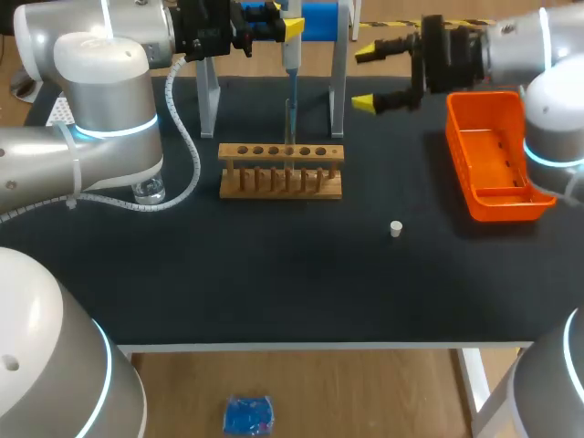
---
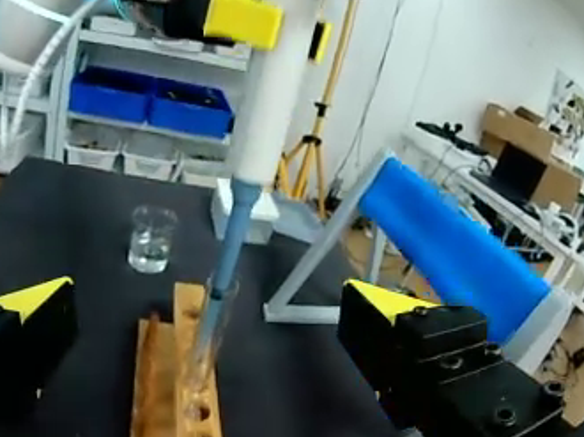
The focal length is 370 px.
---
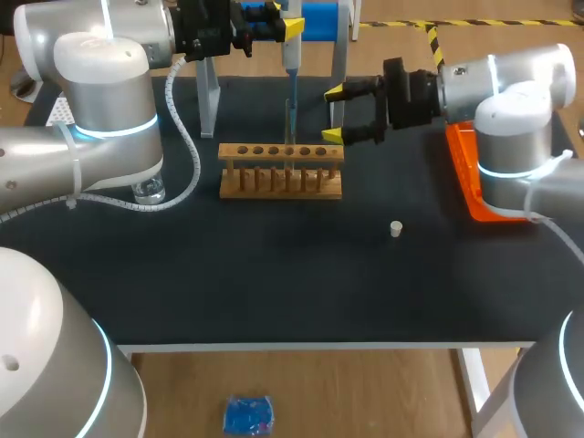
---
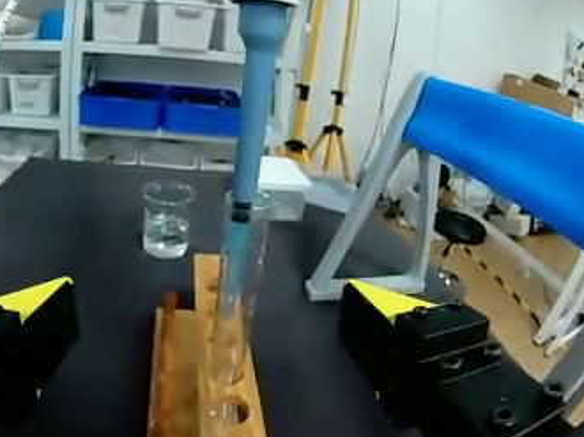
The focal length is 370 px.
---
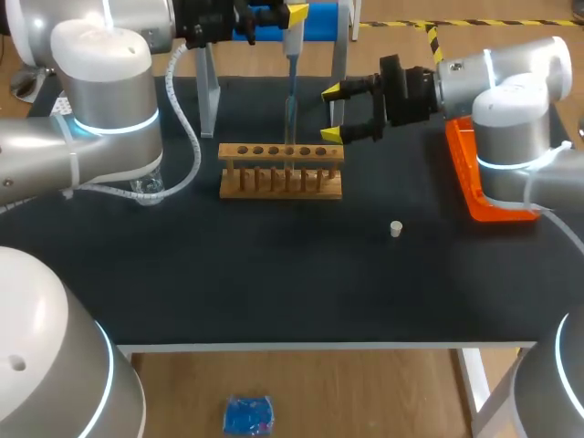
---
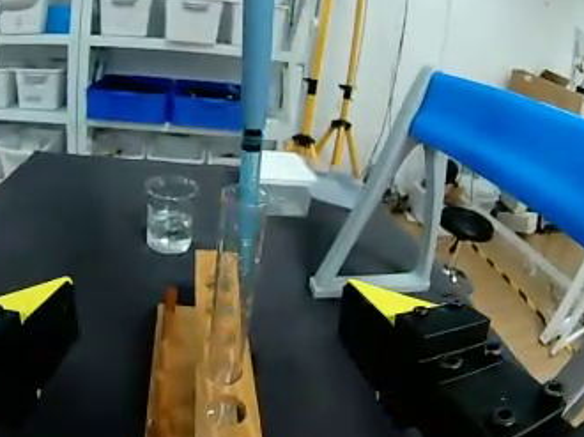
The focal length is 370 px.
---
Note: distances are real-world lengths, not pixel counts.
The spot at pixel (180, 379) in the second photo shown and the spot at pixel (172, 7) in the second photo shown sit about 0.29m from each other.
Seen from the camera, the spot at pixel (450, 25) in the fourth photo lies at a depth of 2.49m.
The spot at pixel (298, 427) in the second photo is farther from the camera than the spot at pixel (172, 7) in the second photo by 0.18m.
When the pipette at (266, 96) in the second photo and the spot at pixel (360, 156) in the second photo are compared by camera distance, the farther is the spot at pixel (360, 156) in the second photo.
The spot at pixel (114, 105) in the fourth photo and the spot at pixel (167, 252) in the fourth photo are 1.42m apart.
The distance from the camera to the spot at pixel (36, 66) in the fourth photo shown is 1.76m.
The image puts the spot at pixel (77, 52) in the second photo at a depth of 1.55m.
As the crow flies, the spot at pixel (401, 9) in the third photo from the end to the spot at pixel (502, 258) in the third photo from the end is 1.88m.
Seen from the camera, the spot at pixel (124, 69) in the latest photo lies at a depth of 2.04m.
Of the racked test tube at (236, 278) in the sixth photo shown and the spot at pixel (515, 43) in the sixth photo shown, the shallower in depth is the racked test tube at (236, 278) in the sixth photo shown.
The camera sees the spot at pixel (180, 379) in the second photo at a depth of 0.29m.
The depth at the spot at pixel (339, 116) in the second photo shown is 2.62m.
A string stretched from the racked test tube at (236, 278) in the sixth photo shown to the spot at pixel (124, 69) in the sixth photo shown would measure 2.33m.
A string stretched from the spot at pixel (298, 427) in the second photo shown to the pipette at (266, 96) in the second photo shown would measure 0.36m.
